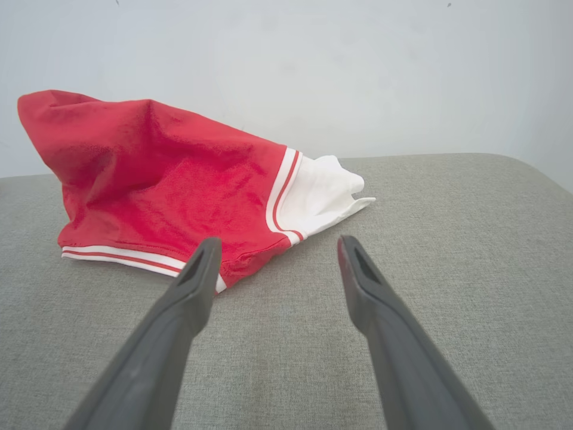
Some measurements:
How much more depth does the point at (24, 58) have than the point at (95, 300), in centimeters? Answer in a sentence.
The point at (24, 58) is 33.2 centimeters farther back.
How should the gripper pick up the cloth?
Pinch a raised fold of the fabric between the fingers and lift it gently.
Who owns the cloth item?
Can't tell from the photo.
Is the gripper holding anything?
No, it's empty.
